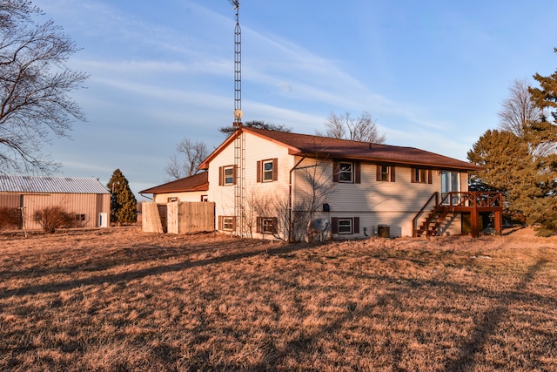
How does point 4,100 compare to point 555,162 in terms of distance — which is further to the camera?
point 555,162

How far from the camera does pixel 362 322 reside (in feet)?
19.4

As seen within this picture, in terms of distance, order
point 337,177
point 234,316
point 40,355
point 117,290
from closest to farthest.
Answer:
point 40,355 → point 234,316 → point 117,290 → point 337,177

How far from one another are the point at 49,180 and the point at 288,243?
28.5m

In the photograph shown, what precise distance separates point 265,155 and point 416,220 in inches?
332

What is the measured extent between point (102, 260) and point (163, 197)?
18832 millimetres

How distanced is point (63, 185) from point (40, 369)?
36.3 meters

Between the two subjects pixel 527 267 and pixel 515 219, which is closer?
pixel 527 267

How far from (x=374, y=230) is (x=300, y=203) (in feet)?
14.4

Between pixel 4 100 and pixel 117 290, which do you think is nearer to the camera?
pixel 117 290

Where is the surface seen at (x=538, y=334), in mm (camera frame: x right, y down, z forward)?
(3265, 1870, 5445)

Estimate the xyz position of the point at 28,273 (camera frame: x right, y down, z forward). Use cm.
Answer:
(-578, 203, 1000)

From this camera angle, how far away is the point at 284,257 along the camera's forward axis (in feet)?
42.2

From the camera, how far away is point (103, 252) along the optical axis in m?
13.8

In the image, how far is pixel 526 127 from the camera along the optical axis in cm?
2031

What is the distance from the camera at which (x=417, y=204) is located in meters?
21.8

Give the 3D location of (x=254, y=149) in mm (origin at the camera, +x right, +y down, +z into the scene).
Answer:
(-1123, -1715, 20328)

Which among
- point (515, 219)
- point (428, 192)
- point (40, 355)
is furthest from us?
point (515, 219)

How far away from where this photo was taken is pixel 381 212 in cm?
2050

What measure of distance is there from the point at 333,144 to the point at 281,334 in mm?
16632

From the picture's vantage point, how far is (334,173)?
18.8m

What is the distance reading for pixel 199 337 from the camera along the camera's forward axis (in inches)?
207

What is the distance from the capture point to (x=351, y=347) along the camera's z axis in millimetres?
4902
